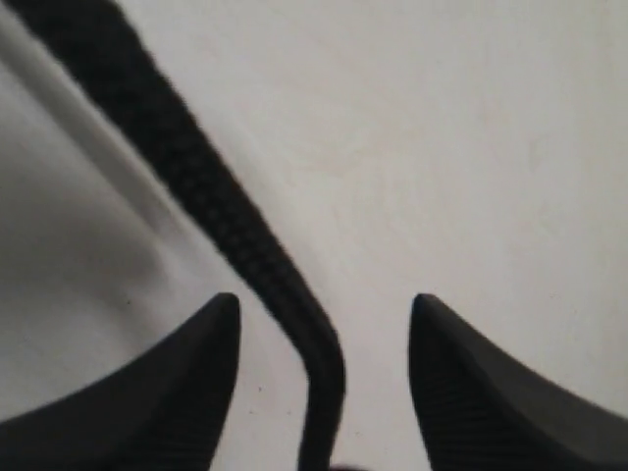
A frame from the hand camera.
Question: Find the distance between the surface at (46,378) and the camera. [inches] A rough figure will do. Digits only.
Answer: 5

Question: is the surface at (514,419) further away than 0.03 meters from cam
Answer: Yes.

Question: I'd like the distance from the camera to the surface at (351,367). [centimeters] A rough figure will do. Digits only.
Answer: 20

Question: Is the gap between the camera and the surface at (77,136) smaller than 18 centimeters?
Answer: Yes.

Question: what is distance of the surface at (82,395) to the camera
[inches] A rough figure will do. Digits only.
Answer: 3

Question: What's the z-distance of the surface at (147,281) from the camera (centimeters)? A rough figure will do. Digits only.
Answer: 14

